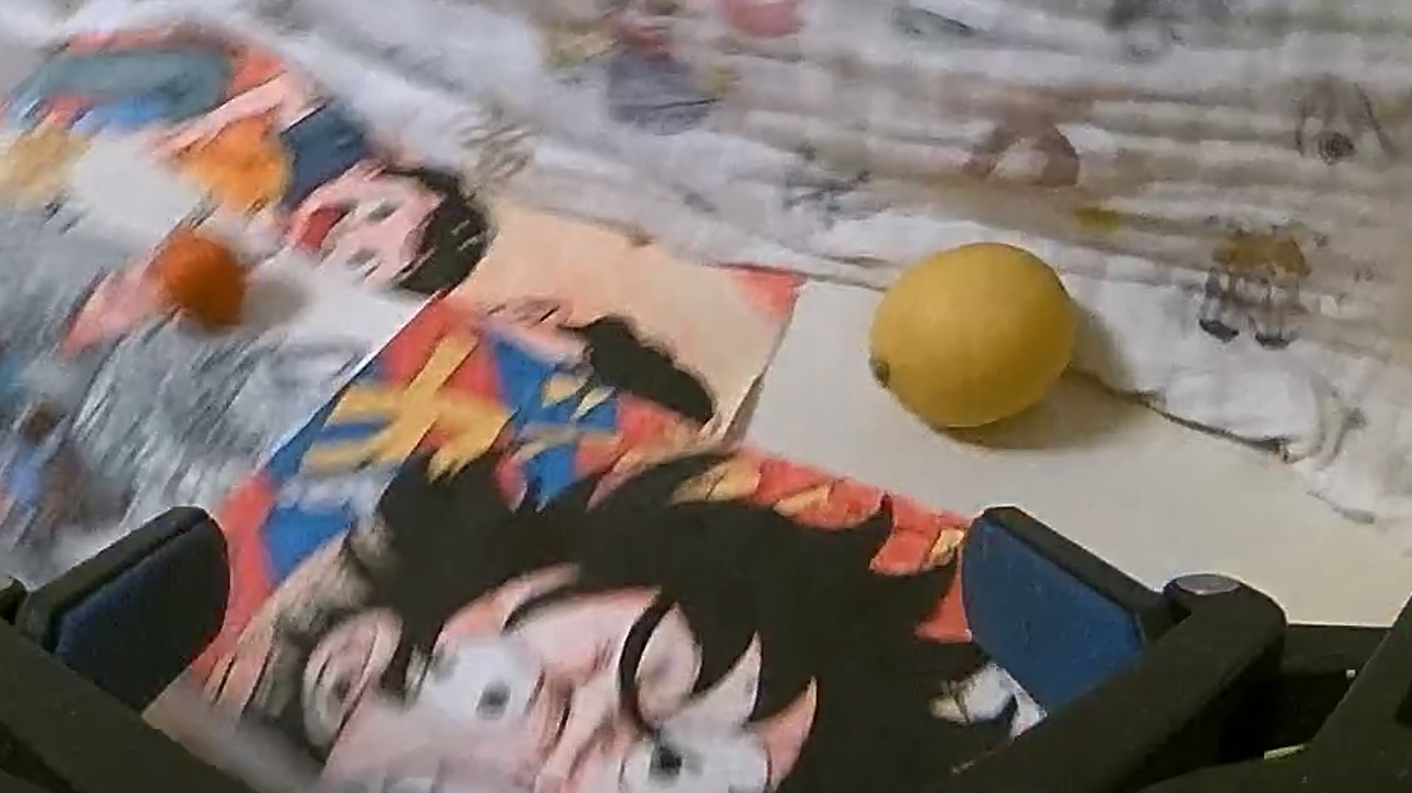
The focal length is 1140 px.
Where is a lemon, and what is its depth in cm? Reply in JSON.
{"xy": [975, 332], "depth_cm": 31.1}
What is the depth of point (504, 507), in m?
0.313
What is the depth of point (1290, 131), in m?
0.281
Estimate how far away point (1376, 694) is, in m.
0.064
